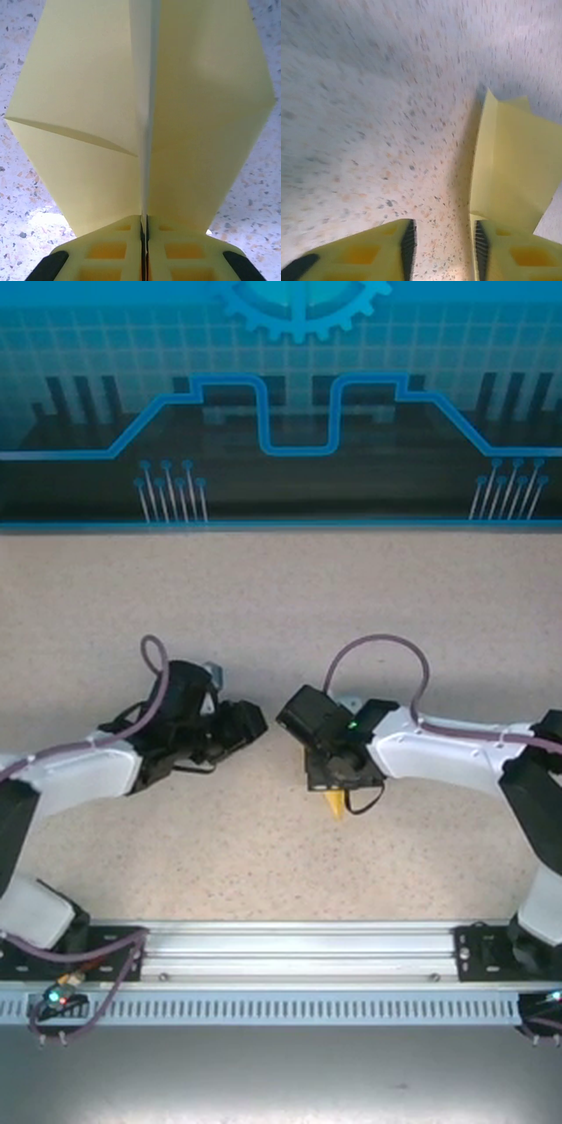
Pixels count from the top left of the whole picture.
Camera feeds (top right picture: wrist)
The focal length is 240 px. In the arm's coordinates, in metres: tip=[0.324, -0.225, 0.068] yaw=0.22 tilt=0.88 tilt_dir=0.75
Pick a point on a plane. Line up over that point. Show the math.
Plane: at (521, 163)
Spot straight below the gripper: (370, 198)
Gap right in the image ≈ 0.128 m
Gap up in the image ≈ 0.009 m
Image right, in the arm's axes = (cos(yaw), sin(yaw)) = (cos(0.22), sin(0.22)) = (0.976, 0.218)
Image up, in the arm's axes = (-sin(yaw), cos(yaw)) = (-0.218, 0.976)
Move = gap right × image right + gap up × image up = 0.128 × (0.976, 0.218) + 0.009 × (-0.218, 0.976) = (0.123, 0.037) m
Goal = tip + move = (0.324, -0.225) + (0.123, 0.037) = (0.447, -0.188) m
Distance to move = √(0.123² + 0.037²) = 0.128 m
Lined up before moving (within 0.02 m)? 0.128 ≥ 0.02, so no
